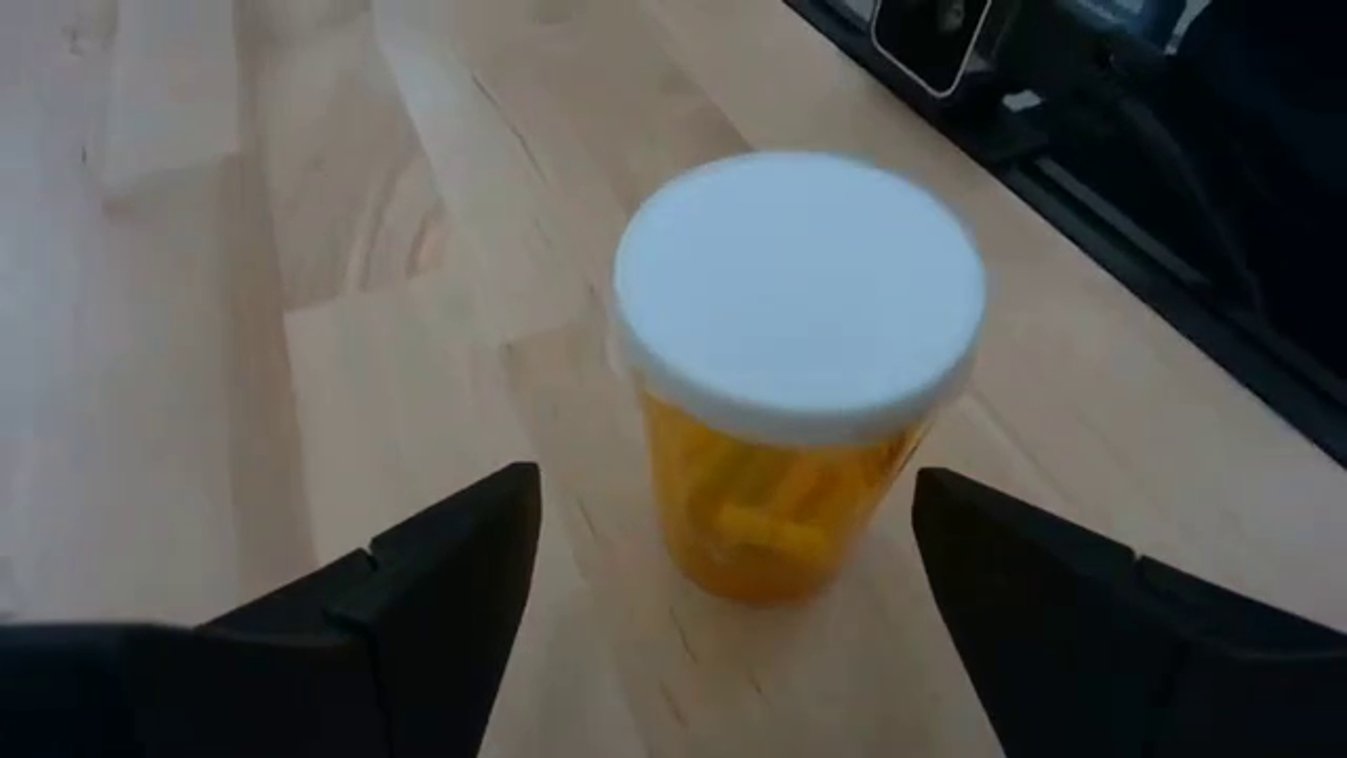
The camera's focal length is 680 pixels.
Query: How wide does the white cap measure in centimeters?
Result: 4 cm
